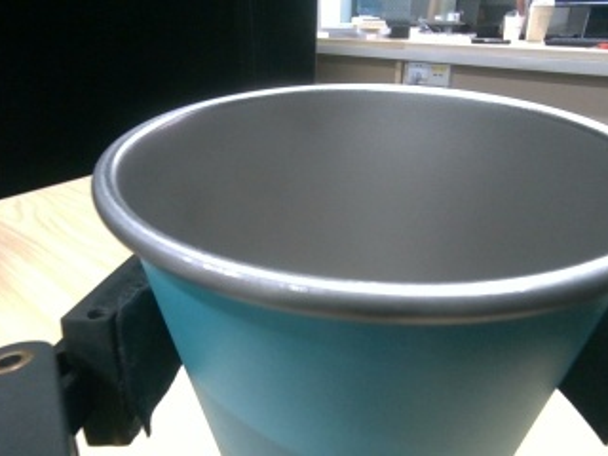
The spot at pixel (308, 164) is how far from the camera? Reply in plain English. The depth of the spot at pixel (308, 164) is 12.3 cm.
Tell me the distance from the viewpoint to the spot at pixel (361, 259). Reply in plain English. Looking through the camera, the spot at pixel (361, 259) is about 13.2 cm away.
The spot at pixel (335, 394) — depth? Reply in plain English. The spot at pixel (335, 394) sits 5.0 cm from the camera.
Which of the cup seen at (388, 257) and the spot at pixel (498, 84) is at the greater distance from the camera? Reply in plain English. Of the cup seen at (388, 257) and the spot at pixel (498, 84), the one with the larger depth is the spot at pixel (498, 84).
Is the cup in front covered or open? Open at the top
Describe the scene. A large teal cup with a silver rim and grey interior fills the foreground, with black gripper parts beside it. It is above a light wood-look table, with a black surface behind it on the left. In the background on the right is a counter with assorted items on it.
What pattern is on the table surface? It has a light wood-grain pattern.
